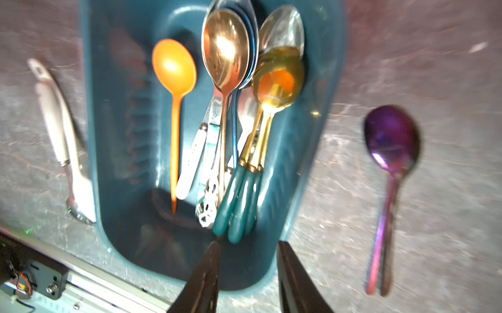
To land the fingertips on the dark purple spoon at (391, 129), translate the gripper 0.129 metres right, 0.034 metres up and 0.090 metres forward.
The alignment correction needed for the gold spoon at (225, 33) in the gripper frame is 0.018 metres left and 0.104 metres up.
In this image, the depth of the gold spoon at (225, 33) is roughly 0.132 metres.
